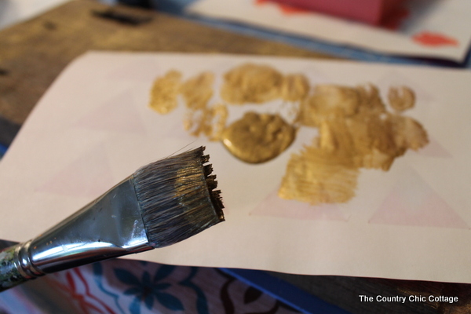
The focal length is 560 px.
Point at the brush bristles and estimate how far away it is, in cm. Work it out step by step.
Position in the image: (177, 198)
Edge pixels: (158, 246), (200, 147)
Span in pixels = sqrt((200 - 158)**2 + (246 - 147)**2) = 108 px
Physical span ~ 3.0 cm
Distance = focal length * physical span / span in pixels = 560 * 3.0 / 108 = 15.6 cm
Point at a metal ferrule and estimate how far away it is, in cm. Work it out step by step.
Position in the image: (89, 235)
Edge pixels: (18, 268), (139, 211)
Span in pixels = sqrt((139 - 18)**2 + (268 - 211)**2) = 134 px
Physical span ~ 3.8 cm
Distance = focal length * physical span / span in pixels = 560 * 3.8 / 134 = 15.9 cm
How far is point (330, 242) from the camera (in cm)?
18.3
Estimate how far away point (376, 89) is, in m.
0.236
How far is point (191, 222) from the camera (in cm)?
15.5
